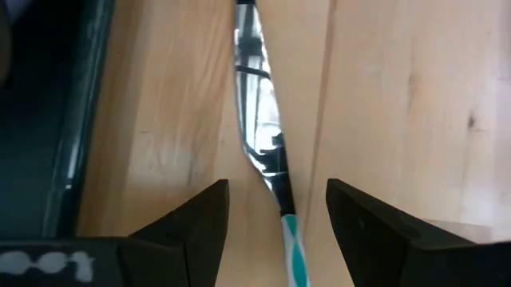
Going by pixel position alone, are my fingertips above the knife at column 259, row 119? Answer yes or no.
no
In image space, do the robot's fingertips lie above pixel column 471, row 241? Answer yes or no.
yes
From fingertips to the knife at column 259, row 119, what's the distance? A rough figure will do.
3 cm
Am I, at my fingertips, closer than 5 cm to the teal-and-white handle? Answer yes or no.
yes
